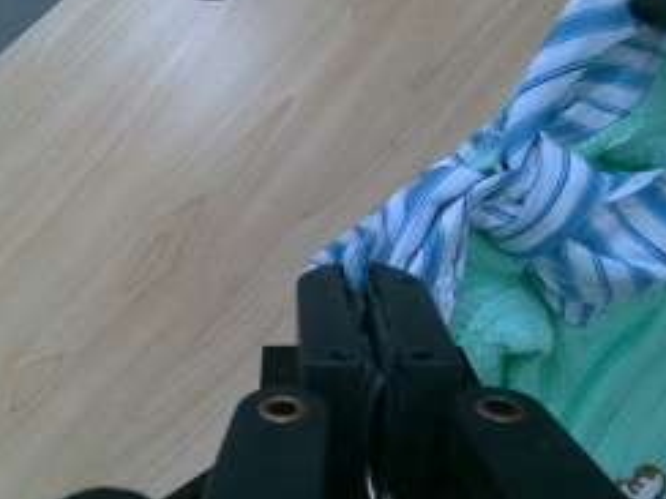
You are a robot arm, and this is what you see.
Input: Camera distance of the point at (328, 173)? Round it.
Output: 29 cm
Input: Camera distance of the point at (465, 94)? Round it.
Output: 30 cm
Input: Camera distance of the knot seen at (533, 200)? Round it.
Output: 11 cm
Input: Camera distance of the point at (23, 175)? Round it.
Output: 31 cm
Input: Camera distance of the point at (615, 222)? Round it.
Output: 12 cm
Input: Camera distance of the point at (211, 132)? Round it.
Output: 31 cm
